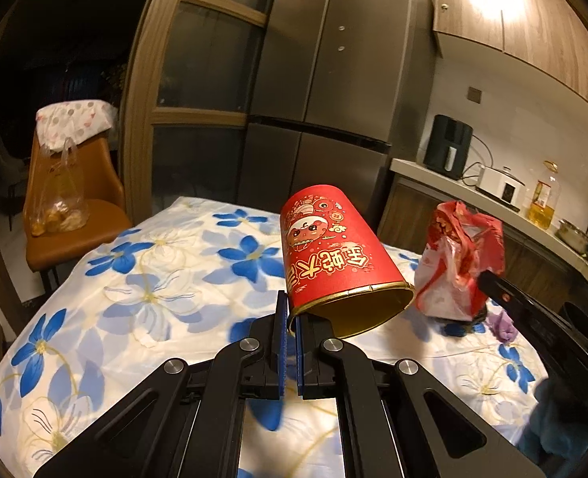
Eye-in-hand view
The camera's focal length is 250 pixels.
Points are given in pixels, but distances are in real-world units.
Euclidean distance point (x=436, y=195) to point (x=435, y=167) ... 30.7 centimetres
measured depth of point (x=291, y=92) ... 90.0 centimetres
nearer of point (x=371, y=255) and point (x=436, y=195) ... point (x=371, y=255)
